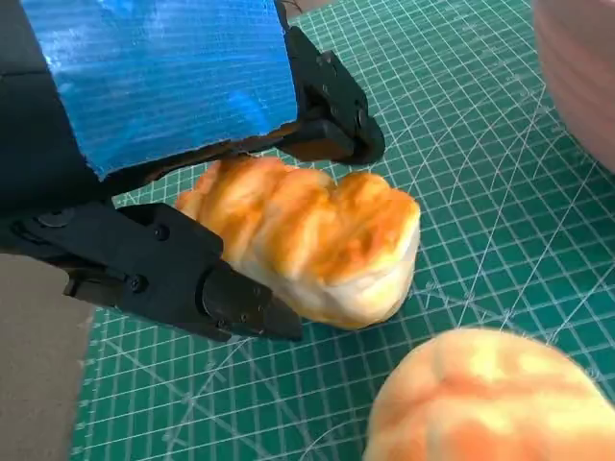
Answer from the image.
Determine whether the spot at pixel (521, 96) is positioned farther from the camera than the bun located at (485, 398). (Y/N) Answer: Y.
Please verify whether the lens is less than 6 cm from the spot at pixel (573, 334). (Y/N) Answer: N.
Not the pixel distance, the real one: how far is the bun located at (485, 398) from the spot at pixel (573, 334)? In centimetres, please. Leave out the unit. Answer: 7.2
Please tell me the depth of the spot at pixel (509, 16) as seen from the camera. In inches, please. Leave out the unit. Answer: 9.5
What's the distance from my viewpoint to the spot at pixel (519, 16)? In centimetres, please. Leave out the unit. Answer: 23.8
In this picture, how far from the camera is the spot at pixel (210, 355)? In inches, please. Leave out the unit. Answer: 6.7
